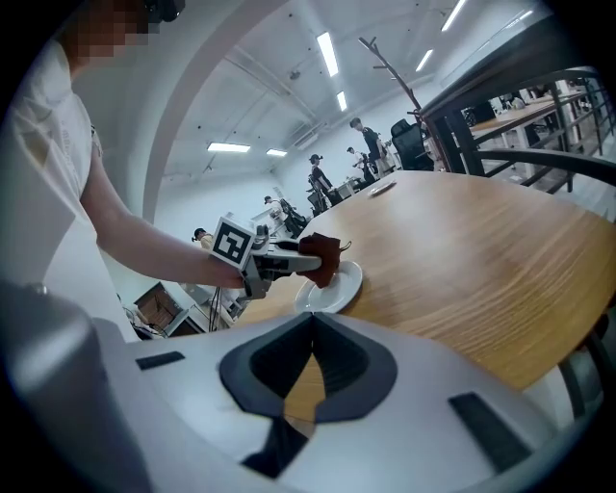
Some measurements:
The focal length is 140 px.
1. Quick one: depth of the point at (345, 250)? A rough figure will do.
0.41 m, roughly.
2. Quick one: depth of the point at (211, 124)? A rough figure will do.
2.05 m, roughly.
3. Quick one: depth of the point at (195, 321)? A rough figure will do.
2.05 m, roughly.
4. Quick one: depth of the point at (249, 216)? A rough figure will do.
4.05 m, roughly.
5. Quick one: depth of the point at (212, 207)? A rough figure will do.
3.17 m, roughly.
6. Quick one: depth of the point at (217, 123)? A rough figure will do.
2.13 m, roughly.
